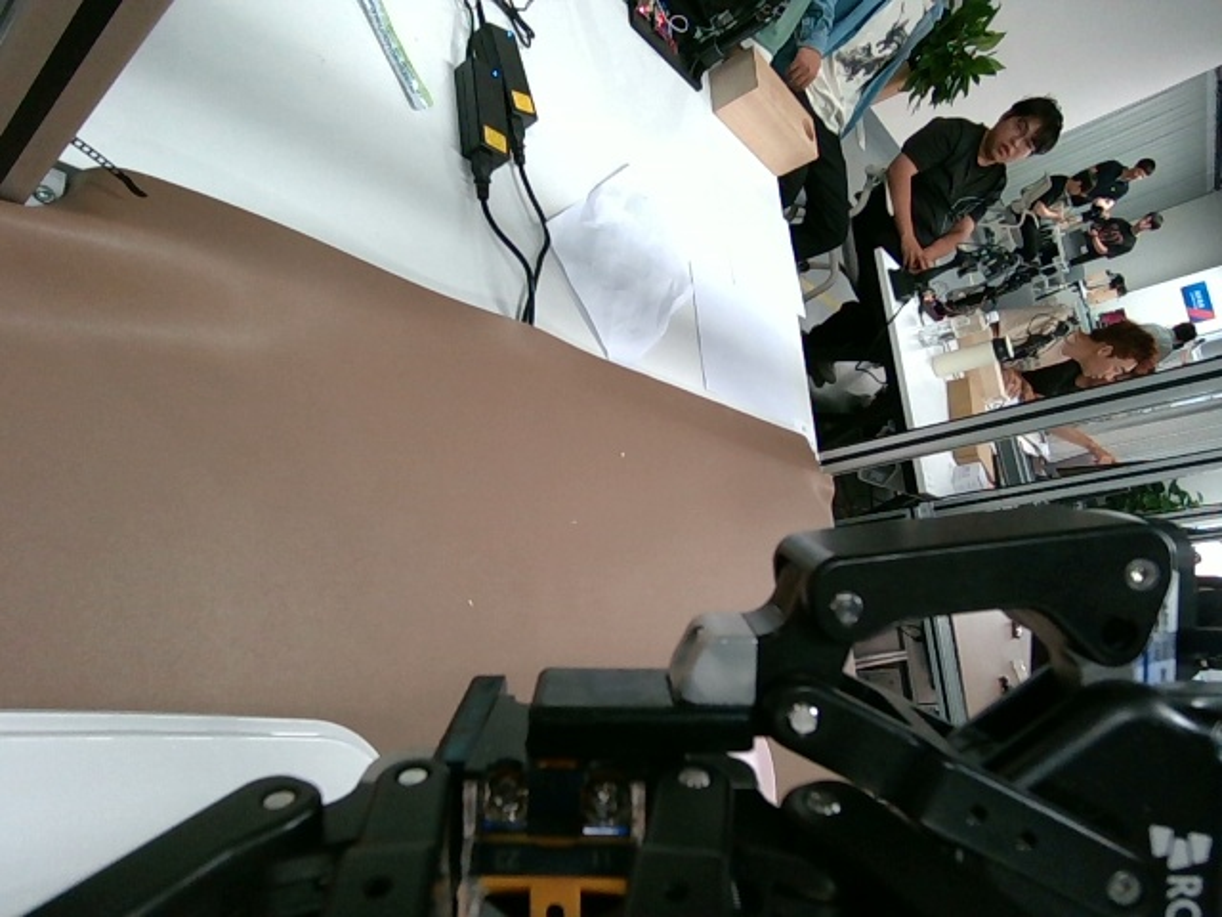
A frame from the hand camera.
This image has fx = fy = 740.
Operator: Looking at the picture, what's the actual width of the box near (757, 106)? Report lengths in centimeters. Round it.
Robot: 13
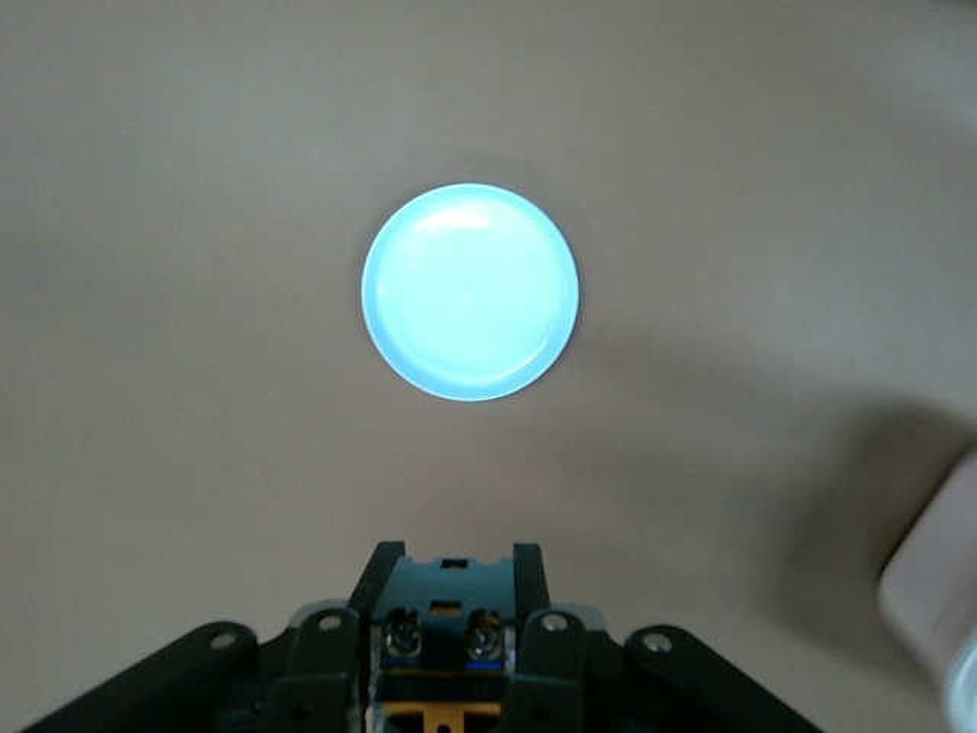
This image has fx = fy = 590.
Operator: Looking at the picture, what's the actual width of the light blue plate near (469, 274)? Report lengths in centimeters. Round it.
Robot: 19
